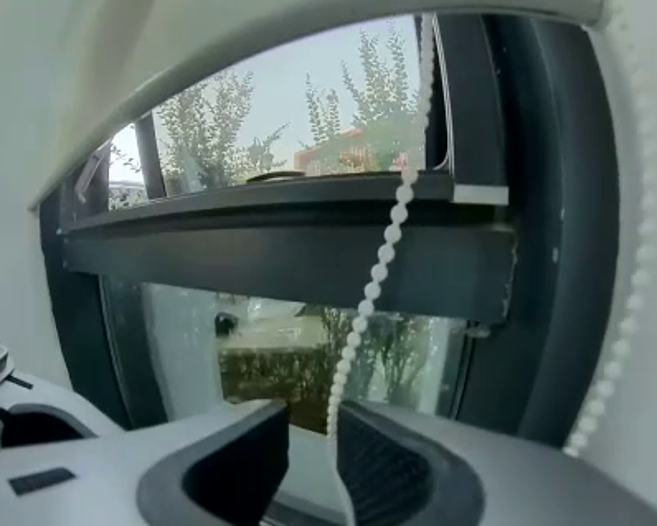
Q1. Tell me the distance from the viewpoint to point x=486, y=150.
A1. It's about 13 cm away.

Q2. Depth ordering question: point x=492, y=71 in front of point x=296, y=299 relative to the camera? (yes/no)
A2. Yes

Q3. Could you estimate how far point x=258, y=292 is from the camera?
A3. Somewhere near 21 cm.

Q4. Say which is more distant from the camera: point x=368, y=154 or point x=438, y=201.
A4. It's point x=368, y=154.

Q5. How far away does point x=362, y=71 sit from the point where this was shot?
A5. 34 cm.

